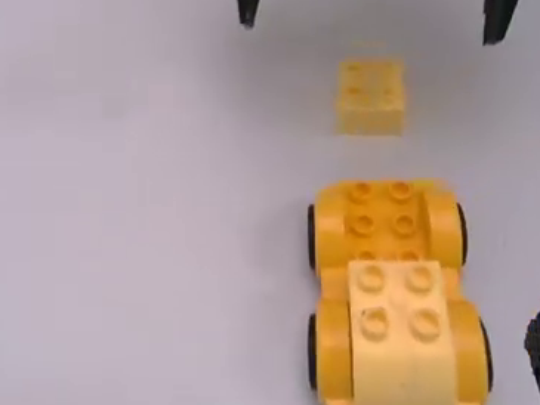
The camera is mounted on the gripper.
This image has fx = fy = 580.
### I'm about to grab the yellow block at (370, 102). How wide is it? Tell me briefly.
Something like 0.032 meters.

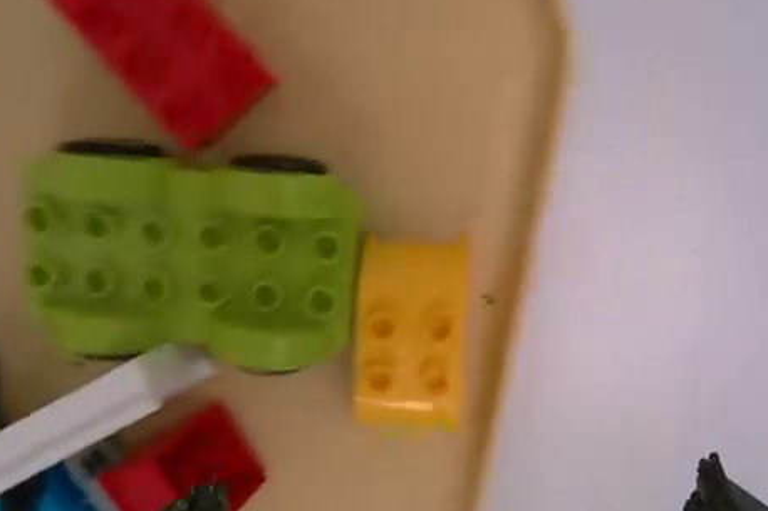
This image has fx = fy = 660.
### I'm about to grab the small orange-yellow plastic block. How wide is it? Tell me briefly.
Something like 0.031 meters.

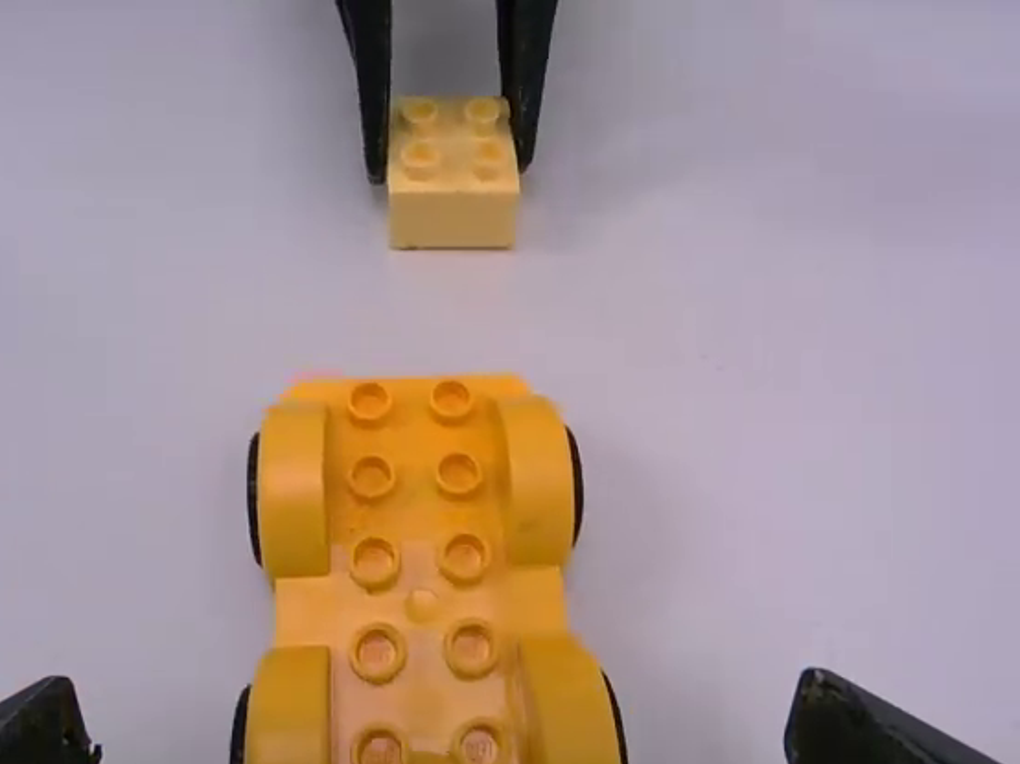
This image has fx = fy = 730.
### I'm about to grab the paler yellow block at (453, 179). How wide is it? Tell me briefly.
Something like 0.032 meters.

